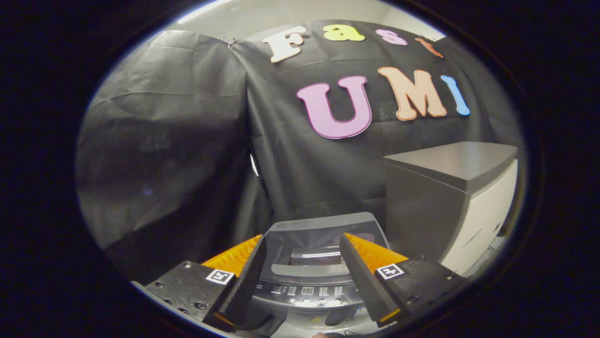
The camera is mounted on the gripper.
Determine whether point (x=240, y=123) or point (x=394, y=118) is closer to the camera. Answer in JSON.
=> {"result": "point (x=394, y=118)"}
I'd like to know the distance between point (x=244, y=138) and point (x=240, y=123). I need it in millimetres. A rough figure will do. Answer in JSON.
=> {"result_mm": 70}
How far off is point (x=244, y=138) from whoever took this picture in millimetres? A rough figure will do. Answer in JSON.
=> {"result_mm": 537}
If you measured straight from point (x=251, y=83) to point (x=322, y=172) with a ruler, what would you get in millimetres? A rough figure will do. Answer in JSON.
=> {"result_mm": 470}
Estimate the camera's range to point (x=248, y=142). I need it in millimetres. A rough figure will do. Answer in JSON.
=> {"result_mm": 558}
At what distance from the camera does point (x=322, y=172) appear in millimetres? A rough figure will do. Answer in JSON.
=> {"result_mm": 512}
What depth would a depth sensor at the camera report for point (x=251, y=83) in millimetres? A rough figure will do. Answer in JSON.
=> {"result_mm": 461}
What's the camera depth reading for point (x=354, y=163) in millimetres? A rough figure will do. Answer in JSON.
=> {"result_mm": 489}
